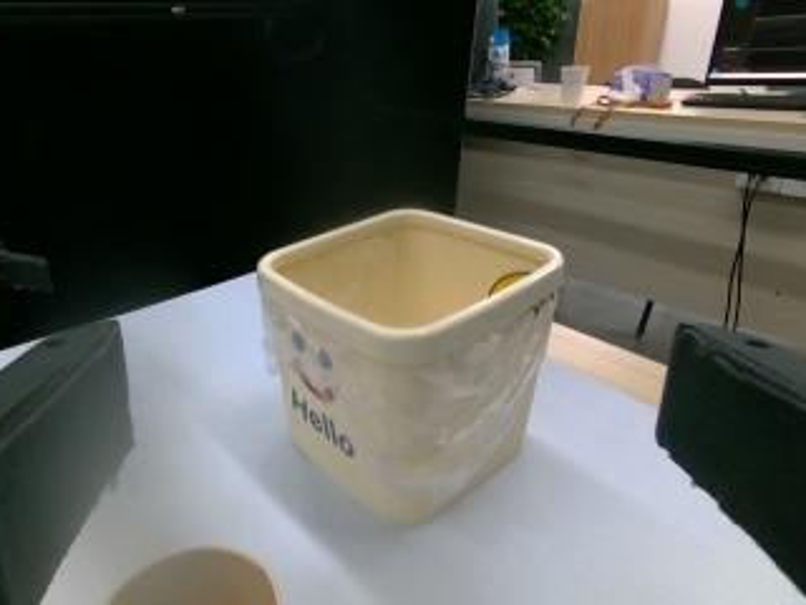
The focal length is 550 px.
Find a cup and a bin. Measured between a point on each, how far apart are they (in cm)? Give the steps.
Cup: pixel (575, 71), depth ≈ 150.1 cm
Bin: pixel (411, 296), depth ≈ 45.9 cm
Offset in the image plane ≈ 86.0 cm
Depth offset = 150.1 − 45.9 = 104.2 cm
Total distance = √(offset in the image plane² + depth offset²) = √(86.0² + 104.2²) = 135.1 cm
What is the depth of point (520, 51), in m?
3.941
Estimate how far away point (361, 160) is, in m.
1.644
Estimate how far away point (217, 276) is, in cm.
156.1
